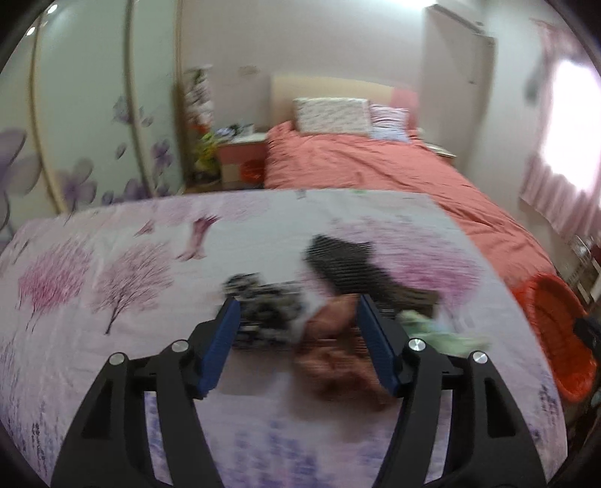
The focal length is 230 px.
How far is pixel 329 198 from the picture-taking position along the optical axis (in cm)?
37.8

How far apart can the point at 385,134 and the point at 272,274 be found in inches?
80.01

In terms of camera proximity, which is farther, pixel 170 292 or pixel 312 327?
pixel 170 292

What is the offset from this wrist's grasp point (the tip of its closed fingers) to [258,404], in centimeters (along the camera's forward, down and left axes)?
(0.7, 8.2, 3.0)

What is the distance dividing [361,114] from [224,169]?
4.251 feet

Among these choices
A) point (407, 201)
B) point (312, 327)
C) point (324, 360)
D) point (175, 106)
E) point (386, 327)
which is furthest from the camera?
point (175, 106)

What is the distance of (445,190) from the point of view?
3.626 feet

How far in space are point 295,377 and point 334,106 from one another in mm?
2042

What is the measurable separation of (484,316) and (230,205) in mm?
388

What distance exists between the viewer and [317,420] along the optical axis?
12.9 cm

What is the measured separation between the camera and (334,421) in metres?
0.128

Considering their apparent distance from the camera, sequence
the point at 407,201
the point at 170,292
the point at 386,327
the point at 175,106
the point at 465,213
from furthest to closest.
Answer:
the point at 175,106, the point at 465,213, the point at 407,201, the point at 170,292, the point at 386,327

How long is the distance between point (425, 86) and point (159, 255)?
2.738m

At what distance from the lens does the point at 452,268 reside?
254 millimetres

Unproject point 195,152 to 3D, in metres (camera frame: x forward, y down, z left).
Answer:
(1.877, -0.863, 0.968)

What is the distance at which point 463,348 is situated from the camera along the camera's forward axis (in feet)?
0.409

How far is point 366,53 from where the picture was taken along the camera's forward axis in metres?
1.557

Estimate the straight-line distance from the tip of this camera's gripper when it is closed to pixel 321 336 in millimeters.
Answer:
42

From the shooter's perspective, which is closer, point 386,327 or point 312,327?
point 386,327

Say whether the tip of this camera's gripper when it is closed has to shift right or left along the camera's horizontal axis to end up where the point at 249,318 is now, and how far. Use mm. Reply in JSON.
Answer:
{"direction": "left", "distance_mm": 35}

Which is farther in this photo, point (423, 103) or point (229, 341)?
point (423, 103)

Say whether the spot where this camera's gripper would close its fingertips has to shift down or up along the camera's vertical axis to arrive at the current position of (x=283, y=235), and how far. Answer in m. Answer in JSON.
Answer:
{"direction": "up", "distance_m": 0.047}

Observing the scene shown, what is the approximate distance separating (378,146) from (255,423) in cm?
188.2

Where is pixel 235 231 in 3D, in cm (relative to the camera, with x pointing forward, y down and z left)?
(29.9, -1.9, 8.4)

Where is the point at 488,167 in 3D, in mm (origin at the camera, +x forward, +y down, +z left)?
(2027, -968, -2344)

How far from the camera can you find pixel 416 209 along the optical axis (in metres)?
0.369

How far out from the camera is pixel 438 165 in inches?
56.75
